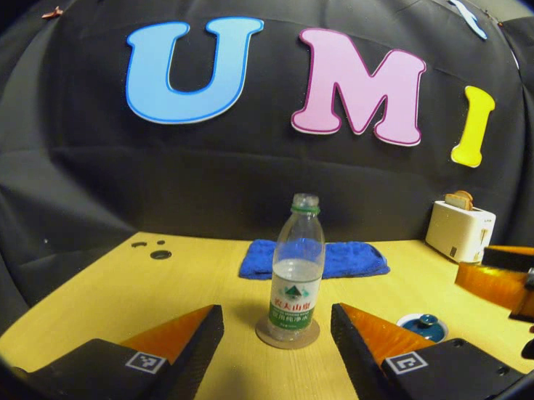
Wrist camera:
Would the bottle turn out too wide for fingers spreading to 0.02 m? (Y/N)

Y.

If someone dragged the round coaster at (312, 332) to the blue towel at (354, 260), would that drag bring the object closer to the camera or farther from it?

Farther.

If the blue towel at (354, 260) stays put, does the bottle need a nudge closer to the camera or farther from the camera to meet it?

Farther.

Moving the bottle toward the round coaster at (312, 332): up or down, as seen in the picture?

Down.

